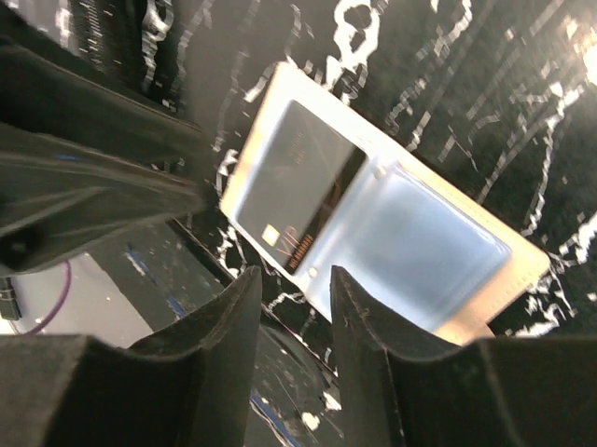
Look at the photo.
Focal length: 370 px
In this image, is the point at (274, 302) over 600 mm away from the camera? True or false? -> False.
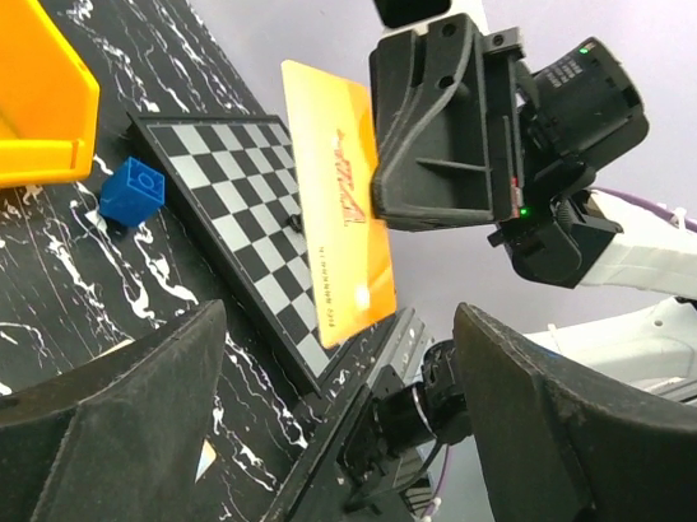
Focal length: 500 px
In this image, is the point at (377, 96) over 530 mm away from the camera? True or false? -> False.
